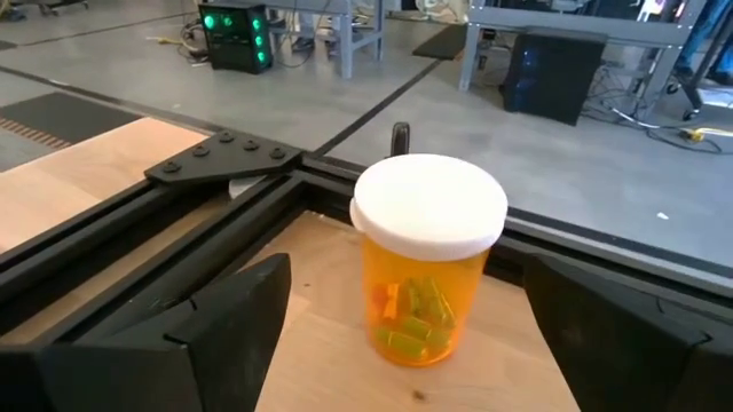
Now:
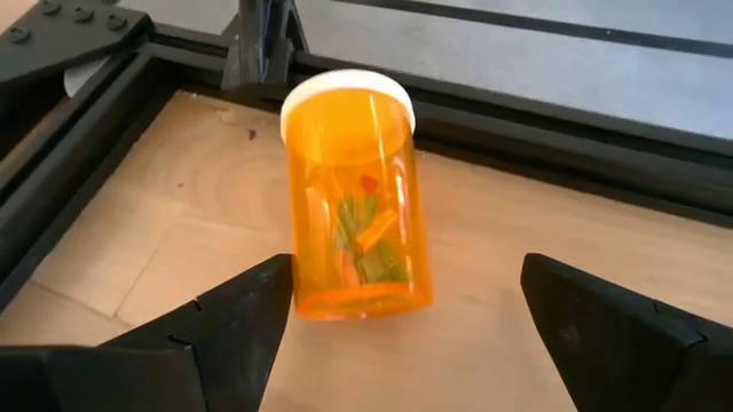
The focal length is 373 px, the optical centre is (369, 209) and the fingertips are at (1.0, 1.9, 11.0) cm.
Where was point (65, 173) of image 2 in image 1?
[220, 255]
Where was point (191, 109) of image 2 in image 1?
[318, 226]
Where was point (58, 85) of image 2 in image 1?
[223, 189]
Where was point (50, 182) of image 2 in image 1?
[209, 259]
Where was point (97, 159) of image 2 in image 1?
[241, 250]
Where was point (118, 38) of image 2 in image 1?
[278, 164]
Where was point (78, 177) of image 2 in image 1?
[226, 261]
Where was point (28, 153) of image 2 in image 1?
[194, 234]
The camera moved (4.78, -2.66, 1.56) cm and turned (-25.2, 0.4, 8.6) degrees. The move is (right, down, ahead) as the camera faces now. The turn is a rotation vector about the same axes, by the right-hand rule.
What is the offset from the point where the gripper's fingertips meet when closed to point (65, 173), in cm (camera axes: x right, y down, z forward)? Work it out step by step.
Same point in image 1: (220, 255)
Lens distortion: small
Corrected for the turn = (220, 255) rotated by (25.2, -0.4, -8.6) degrees = (208, 111)
Disparity in x = 208 - 65 = 143 px
Pixels from centre = 208 - 369 = -161 px
Depth = (focal length * move right - pixels from centre * move ahead) / disparity = (373 * 4.78 - (-161) * 1.56) / 143 = (1782.94 - (-251.16)) / 143 = 2034.1 / 143 = 14.2 cm
Right of the camera ~ -11.8 cm
Down from the camera ~ -1.4 cm
From the fingertips = (right, down, depth) - fingertips = (-11.8, -1.4, 14.2) - (1.0, 1.9, 11.0) = (-12.8, -3.3, 3.2) cm
Between the fingers? no
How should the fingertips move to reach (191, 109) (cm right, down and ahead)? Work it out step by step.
Same point in image 1: (318, 226)
Lens distortion: small
Corrected for the turn = (318, 226) rotated by (25.2, -0.4, -8.6) degrees = (302, 63)
Disparity in x = 302 - 191 = 111 px
Pixels from centre = 302 - 369 = -67 px
Depth = (focal length * move right - pixels from centre * move ahead) / disparity = (373 * 4.78 - (-67) * 1.56) / 111 = (1782.94 - (-104.52)) / 111 = 1887.46 / 111 = 17.0 cm
Right of the camera = (x - centre x) * depth / focal length = (191 - 369) * 17.0 / 373 = -8.1 cm
Down from the camera = (y - centre y) * depth / focal length = (109 - 209) * 17.0 / 373 = -4.6 cm
From the fingertips = (right, down, depth) - fingertips = (-8.1, -4.6, 17.0) - (1.0, 1.9, 11.0) = (-9.1, -6.5, 6.0) cm
Between the fingers? no
